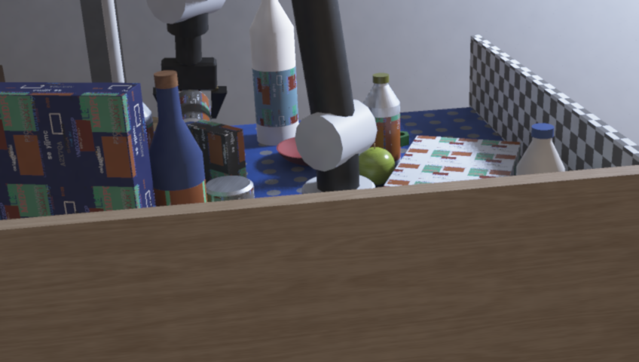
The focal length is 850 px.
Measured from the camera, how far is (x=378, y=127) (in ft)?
5.104

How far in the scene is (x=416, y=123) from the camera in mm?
1843

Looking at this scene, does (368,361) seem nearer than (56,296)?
No

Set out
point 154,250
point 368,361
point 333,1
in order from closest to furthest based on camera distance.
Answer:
point 154,250
point 368,361
point 333,1

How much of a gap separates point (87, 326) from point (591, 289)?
1.454 feet

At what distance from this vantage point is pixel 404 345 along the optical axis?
2.506ft

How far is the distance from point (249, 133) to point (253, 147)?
9.0 centimetres

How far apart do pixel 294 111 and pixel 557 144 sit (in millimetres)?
552

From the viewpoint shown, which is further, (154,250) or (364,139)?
(364,139)

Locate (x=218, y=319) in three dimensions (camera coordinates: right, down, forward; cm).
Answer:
(-8.7, 11.9, 73.1)

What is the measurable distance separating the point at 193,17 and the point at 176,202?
42.0 cm

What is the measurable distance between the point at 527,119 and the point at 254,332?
0.970 metres

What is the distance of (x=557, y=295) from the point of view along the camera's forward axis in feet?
2.508

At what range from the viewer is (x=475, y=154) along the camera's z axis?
1482mm

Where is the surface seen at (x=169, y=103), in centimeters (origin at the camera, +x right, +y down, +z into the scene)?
(-19.6, -10.1, 111.9)

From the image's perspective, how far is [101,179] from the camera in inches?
41.71

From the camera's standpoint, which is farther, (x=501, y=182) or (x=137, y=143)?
(x=137, y=143)

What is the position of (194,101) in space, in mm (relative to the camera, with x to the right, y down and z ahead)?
(-232, -147, 1580)

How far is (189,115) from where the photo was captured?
1540 millimetres

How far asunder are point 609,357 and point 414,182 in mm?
612

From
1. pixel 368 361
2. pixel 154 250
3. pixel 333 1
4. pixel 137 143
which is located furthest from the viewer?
pixel 333 1

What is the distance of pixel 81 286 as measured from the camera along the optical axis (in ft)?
2.311

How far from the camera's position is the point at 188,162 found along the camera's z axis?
3.718 ft
